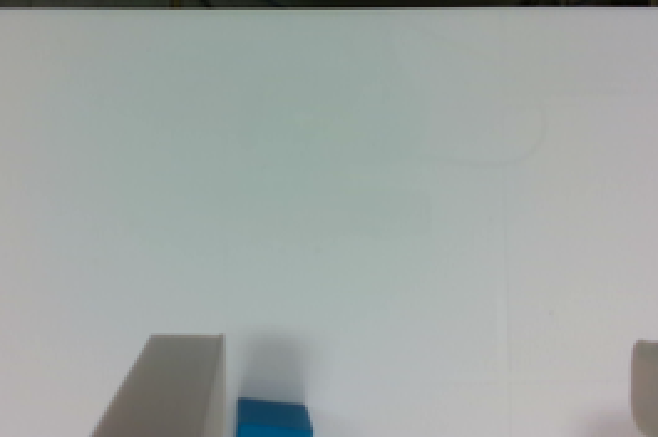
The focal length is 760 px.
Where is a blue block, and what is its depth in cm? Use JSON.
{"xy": [274, 428], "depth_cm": 29.2}
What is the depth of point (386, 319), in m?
0.32
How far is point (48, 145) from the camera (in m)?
0.32
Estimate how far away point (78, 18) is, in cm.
31.6
